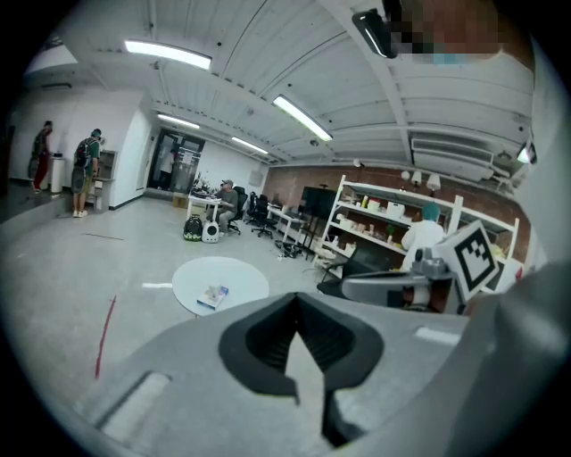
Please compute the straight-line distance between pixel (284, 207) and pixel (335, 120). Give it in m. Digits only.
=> 3.02
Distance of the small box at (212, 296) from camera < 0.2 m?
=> No
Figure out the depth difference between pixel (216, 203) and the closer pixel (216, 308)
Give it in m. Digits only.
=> 2.02
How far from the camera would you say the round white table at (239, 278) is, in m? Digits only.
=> 0.75
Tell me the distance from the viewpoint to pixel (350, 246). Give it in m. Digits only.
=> 2.50
